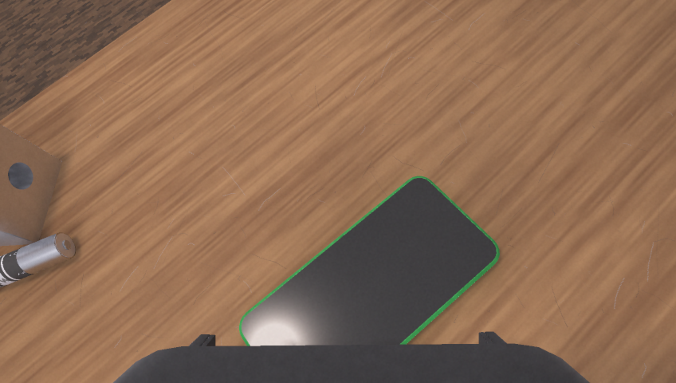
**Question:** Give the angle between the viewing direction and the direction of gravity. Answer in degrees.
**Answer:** ~25°

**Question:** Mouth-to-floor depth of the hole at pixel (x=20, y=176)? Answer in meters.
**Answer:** ~0.017 m

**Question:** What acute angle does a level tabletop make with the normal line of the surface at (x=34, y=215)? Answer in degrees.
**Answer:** ~0°

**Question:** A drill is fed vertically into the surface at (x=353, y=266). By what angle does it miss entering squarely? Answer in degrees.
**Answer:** ~0°

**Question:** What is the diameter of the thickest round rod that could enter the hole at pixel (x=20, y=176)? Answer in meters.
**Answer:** ~0.018 m

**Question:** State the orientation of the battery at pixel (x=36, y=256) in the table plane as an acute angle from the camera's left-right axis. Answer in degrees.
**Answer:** ~21°

